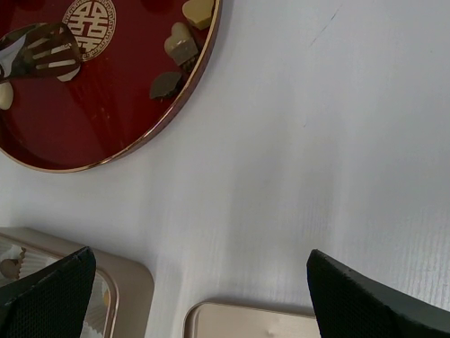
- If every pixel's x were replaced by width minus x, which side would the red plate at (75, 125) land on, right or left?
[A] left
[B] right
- [B]
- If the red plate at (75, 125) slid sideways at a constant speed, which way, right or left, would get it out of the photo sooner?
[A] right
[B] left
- [B]
